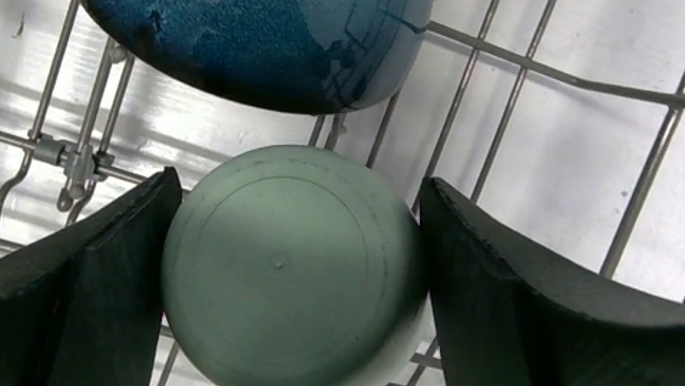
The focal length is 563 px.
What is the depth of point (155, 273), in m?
0.125
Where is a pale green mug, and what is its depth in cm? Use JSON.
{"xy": [293, 274], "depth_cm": 11.6}
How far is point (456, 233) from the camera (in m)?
0.110
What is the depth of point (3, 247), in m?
0.204
